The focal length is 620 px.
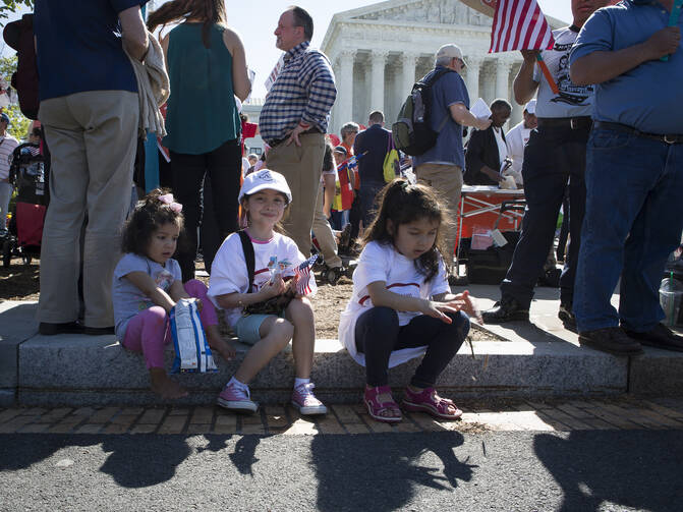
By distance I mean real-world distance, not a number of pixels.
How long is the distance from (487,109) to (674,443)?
551 centimetres

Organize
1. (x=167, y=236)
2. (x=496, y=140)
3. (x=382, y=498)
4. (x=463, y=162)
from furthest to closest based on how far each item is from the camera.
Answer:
(x=496, y=140)
(x=463, y=162)
(x=167, y=236)
(x=382, y=498)

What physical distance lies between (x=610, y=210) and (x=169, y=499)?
8.01 ft

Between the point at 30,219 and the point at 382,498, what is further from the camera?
the point at 30,219

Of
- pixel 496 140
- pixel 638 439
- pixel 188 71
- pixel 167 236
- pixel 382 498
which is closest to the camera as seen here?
pixel 382 498

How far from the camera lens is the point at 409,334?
288 cm

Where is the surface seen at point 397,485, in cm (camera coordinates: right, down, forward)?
(18, 74, 201)

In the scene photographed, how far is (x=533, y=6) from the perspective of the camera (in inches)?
152

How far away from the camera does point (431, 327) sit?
9.28 feet

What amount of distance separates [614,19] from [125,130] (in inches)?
96.4

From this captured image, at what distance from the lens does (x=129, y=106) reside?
304 cm

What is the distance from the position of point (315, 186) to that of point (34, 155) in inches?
136

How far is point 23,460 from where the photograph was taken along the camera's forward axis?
6.96ft

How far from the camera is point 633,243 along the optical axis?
336 cm

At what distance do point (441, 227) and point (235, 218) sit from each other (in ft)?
4.65

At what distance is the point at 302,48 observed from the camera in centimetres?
450

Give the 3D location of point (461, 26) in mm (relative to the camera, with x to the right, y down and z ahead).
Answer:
(9774, -18637, 50812)

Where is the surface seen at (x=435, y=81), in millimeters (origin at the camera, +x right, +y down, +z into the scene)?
(785, -1459, 5234)

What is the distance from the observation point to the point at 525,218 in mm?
3928

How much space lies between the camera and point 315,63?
172 inches

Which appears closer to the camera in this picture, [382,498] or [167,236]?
[382,498]

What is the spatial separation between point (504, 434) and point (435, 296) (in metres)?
0.74
